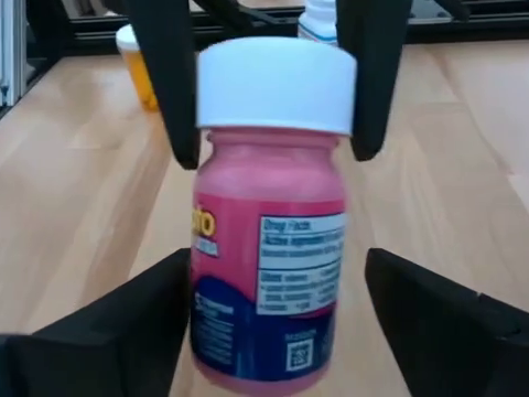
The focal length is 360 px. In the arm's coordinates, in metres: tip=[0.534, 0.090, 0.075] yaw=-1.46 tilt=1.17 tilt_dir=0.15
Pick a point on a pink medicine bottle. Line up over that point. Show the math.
Pink medicine bottle: pixel (266, 254)
Spot straight below the gripper: (279, 261)
Gap right in the picture: about -0.004 m
Gap up in the picture: about -0.020 m
Picture right, in the arm's axes = (cos(yaw), sin(yaw)) = (cos(-1.46), sin(-1.46)) = (0.111, -0.994)
Picture up, in the arm's axes = (-sin(yaw), cos(yaw)) = (0.994, 0.111)
Move = gap right * picture right + gap up * picture up = -0.004 * (0.111, -0.994) + (-0.020) * (0.994, 0.111) = (-0.020, 0.002) m
New position = tip + move = (0.534, 0.090) + (-0.020, 0.002) = (0.514, 0.092) m
Distance to move = sqrt((-0.020)^2 + 0.002^2) = 0.02010 m
Already lined up (within 0.02 m)? 0.02010 >= 0.02, so no
